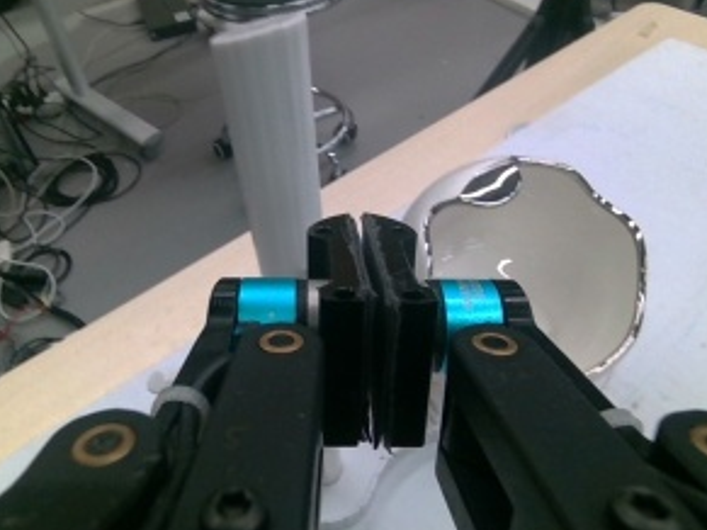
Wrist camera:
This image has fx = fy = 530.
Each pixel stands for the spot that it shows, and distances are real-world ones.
Q1. What is the direct line distance between the point at (348, 516) and the point at (334, 511)? No need to be exact.
A1. Approximately 8 mm.

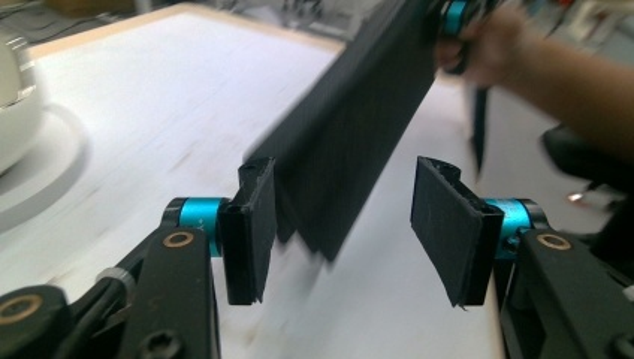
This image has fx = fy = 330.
Q2. What is the direct line distance between the point at (595, 207) and the point at (11, 202)? No need to be exact.
A2. Approximately 2098 mm.

